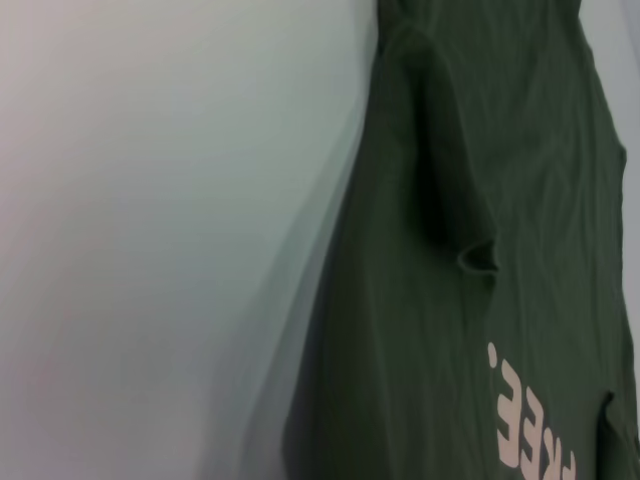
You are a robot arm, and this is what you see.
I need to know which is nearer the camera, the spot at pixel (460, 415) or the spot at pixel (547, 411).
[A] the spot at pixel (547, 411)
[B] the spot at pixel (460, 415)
B

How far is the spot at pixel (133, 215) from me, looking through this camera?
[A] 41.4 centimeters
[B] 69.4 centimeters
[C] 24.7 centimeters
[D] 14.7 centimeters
D

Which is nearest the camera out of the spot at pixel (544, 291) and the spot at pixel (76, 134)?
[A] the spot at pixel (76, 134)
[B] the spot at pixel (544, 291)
A

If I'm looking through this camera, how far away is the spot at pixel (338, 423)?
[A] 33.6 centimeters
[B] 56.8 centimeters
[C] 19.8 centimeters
C

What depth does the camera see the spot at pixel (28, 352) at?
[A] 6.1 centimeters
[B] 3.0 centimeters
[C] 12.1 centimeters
C

